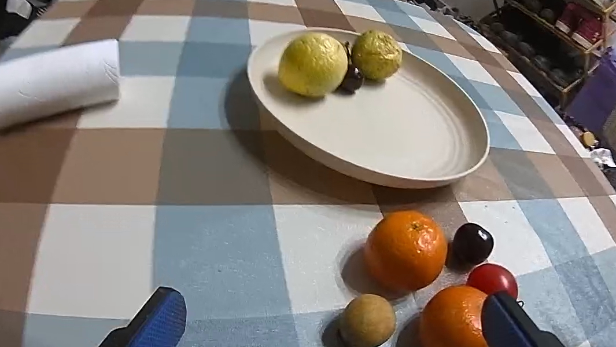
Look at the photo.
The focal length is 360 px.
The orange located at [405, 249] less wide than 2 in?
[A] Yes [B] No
[A]
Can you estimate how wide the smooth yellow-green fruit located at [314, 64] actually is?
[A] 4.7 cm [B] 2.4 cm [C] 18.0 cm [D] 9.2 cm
[A]
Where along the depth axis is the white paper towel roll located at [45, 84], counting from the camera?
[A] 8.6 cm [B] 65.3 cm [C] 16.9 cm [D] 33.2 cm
[C]
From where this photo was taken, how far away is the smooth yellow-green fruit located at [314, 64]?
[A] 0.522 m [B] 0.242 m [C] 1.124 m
[B]
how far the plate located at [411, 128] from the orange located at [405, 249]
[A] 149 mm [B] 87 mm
[A]
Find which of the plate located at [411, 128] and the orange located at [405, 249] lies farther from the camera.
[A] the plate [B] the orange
[A]
